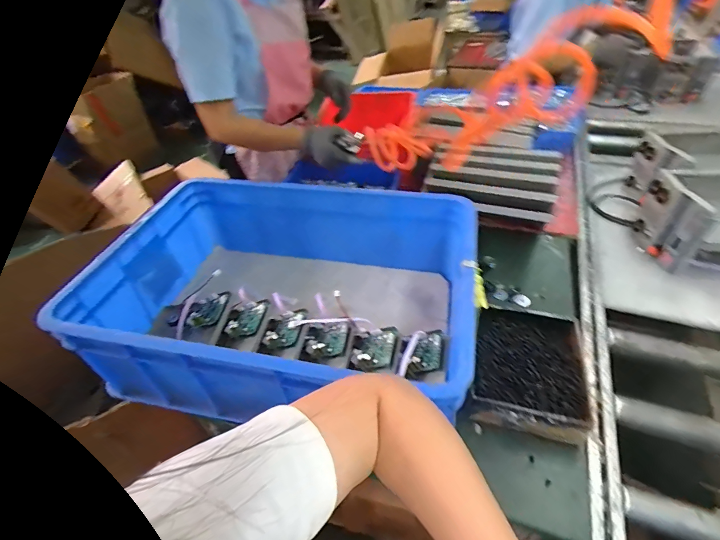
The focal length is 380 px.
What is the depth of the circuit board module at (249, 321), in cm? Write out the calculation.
Edge pixels: (223, 332), (268, 301)
True size ≈ 9.7 cm
Size in the image = √((268 - 223)² + (332 - 301)²) = 55 px
Distance = focal length · true size / size in the image = 380 · 9.7 / 55 = 67.0 cm
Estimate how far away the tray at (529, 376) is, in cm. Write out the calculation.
Edge pixels: (528, 313), (529, 434)
True size ≈ 20.0 cm
Size in the image = √((529 - 528)² + (434 - 313)²) = 121 px
Distance = focal length · true size / size in the image = 380 · 20.0 / 121 = 62.8 cm
